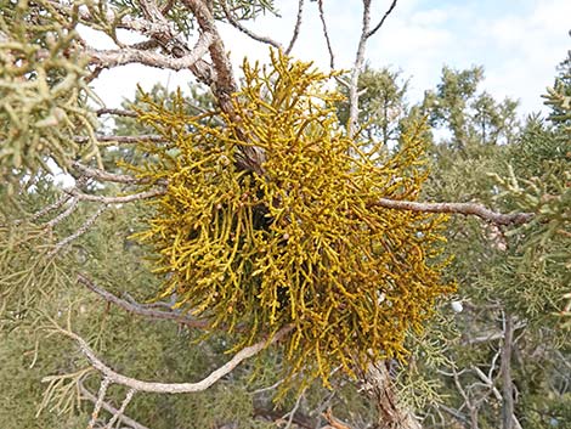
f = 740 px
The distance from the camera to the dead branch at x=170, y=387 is 30.6 inches.
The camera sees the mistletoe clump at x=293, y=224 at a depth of 31.8 inches.
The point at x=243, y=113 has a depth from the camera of 32.3 inches.
